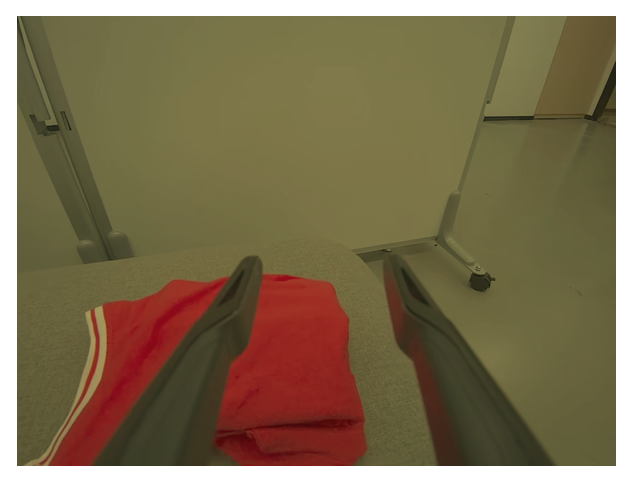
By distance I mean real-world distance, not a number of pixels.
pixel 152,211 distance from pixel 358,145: 0.504 m
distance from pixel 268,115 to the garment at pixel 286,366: 0.573 m
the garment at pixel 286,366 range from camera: 0.198 m
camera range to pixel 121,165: 0.611 m
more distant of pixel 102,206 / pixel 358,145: pixel 358,145
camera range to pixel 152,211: 0.680 m
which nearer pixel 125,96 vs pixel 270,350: pixel 270,350
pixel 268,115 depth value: 0.647 m
